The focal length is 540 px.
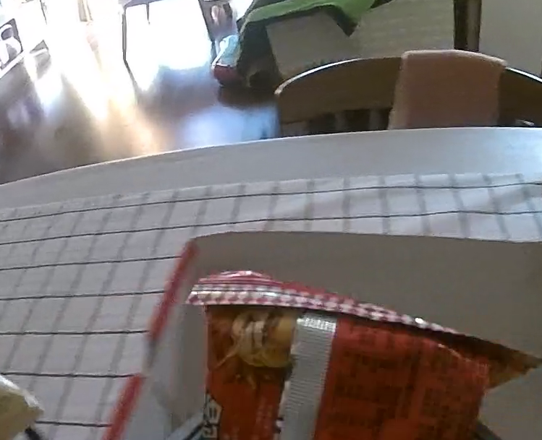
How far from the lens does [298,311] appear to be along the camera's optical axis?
125 mm

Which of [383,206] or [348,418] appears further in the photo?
[383,206]

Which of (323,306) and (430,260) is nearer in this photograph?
(323,306)

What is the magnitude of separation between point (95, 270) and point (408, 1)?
5.412 ft

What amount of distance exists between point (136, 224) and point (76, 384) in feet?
0.692

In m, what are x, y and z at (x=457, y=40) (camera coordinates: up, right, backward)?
(0.726, 0.705, -1.950)

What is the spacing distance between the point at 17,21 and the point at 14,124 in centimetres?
118.0

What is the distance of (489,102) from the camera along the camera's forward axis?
29.53 inches

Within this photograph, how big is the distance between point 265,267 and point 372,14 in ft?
5.416

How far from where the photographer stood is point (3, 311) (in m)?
0.502

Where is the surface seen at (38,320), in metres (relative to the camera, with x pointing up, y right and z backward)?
(-0.090, -0.228, -0.483)

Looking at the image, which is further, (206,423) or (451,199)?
(451,199)

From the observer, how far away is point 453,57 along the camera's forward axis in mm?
745

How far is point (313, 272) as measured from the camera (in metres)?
0.361

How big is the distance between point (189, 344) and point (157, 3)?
12.711 ft

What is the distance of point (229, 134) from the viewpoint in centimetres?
249.7

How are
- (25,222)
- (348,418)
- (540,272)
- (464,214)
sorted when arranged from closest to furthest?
(348,418) → (540,272) → (464,214) → (25,222)

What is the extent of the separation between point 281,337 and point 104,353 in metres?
0.357

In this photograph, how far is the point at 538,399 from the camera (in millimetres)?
329

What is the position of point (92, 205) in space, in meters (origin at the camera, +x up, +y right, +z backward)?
(0.022, -0.215, -0.627)

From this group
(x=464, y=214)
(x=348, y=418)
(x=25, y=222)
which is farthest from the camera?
(x=25, y=222)

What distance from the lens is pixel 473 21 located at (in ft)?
6.277

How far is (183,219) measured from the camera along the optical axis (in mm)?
571
